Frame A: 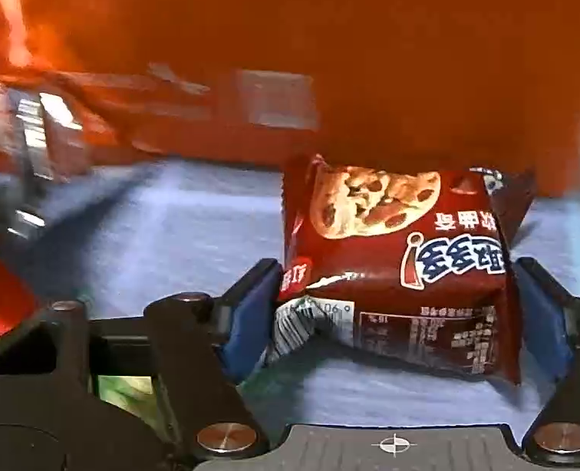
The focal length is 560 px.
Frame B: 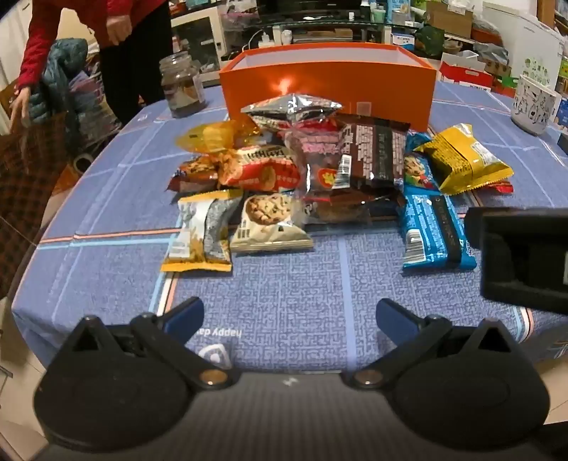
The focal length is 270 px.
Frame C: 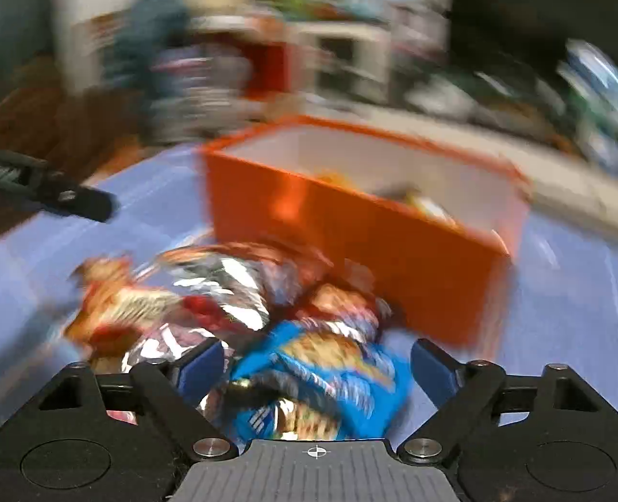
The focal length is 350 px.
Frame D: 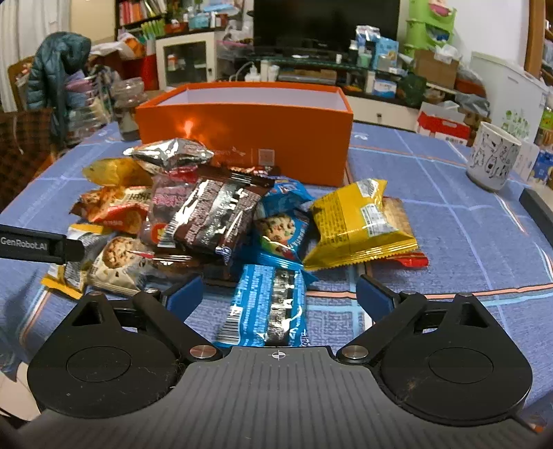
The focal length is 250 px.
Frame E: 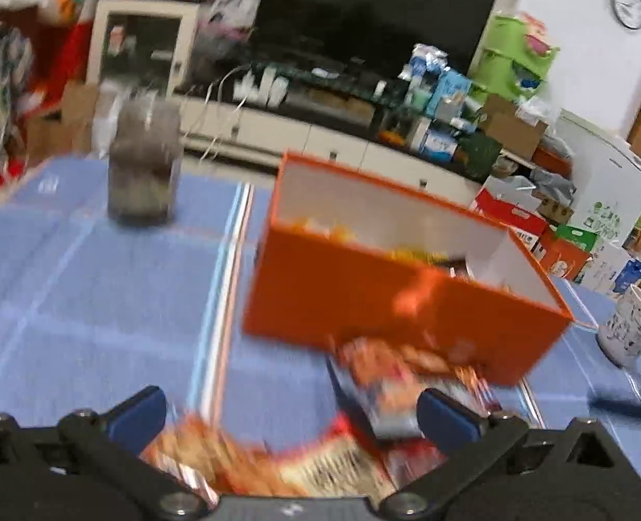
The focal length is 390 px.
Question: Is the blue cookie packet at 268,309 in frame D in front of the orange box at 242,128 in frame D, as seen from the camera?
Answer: Yes

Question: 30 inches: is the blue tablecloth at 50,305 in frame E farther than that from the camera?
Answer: No

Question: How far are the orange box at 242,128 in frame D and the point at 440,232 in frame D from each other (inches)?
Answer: Looks like 10.8 inches.

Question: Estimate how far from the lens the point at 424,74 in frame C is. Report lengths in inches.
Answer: Its depth is about 57.2 inches.

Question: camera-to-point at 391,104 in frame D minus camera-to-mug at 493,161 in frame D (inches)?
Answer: Around 41.6 inches deeper.

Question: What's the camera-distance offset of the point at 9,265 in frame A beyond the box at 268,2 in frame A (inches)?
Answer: That's about 1.8 inches.

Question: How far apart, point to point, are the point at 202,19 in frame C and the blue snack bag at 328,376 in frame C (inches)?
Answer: Close to 67.4 inches.

